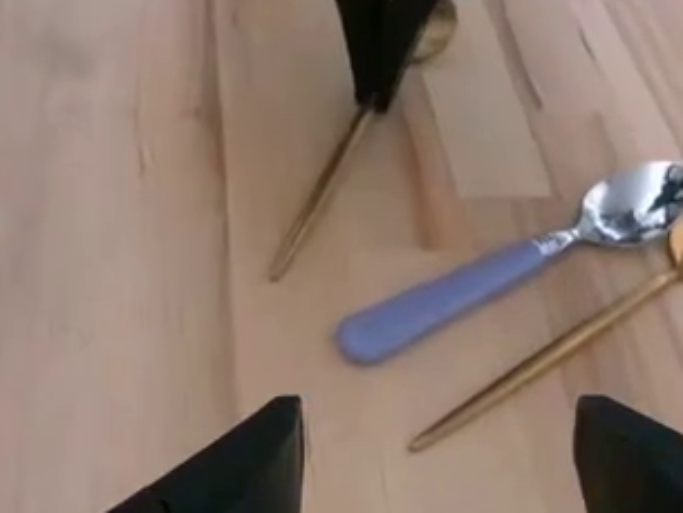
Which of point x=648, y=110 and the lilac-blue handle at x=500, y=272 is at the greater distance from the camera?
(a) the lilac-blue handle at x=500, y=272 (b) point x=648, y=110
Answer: b
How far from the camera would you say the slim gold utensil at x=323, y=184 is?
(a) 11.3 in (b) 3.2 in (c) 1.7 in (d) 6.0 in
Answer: a
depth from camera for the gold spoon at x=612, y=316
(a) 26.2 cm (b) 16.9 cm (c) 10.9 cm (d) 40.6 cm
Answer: a
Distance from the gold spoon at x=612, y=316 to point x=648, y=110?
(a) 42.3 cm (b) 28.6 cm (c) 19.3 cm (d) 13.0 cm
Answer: d
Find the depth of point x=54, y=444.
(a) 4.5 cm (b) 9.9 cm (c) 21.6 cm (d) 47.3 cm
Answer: c
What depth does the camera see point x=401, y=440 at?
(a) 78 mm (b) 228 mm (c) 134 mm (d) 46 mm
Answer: b
